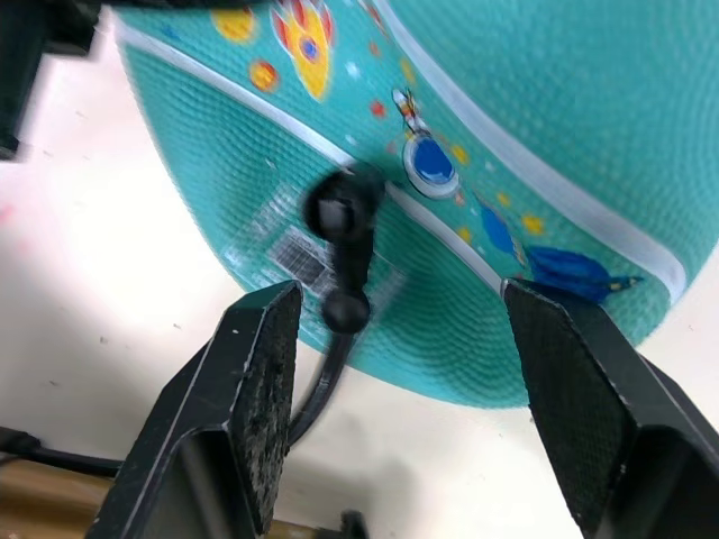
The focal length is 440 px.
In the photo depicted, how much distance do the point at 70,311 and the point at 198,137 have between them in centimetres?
13.2

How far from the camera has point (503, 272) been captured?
11.3 centimetres

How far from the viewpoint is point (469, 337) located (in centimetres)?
12.3

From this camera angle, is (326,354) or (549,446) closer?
(549,446)

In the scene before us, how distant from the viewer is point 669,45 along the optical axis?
0.201 ft

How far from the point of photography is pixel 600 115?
6.5 cm

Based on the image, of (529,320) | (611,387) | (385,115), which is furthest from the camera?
(385,115)

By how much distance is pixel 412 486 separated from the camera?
17.7 centimetres

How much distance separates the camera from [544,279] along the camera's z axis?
8.8 centimetres

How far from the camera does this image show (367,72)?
0.12m

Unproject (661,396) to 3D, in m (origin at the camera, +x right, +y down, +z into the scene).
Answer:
(0.042, 0.018, 0.061)

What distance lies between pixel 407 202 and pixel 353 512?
12.7 cm

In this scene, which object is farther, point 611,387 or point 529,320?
point 529,320

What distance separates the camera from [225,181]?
0.458 ft

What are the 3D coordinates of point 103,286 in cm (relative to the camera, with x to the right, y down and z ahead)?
(-12.4, 1.0, 21.1)

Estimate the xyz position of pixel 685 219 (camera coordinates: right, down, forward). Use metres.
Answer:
(0.052, -0.007, 0.069)

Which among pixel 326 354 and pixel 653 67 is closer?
pixel 653 67

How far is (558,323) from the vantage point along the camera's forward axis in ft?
0.26

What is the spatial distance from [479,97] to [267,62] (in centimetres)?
7.3

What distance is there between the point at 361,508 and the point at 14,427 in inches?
6.42

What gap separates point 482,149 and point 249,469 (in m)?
0.06

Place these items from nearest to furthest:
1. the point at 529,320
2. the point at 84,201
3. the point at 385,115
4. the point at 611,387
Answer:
the point at 611,387 < the point at 529,320 < the point at 385,115 < the point at 84,201

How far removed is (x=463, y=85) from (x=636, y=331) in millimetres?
57
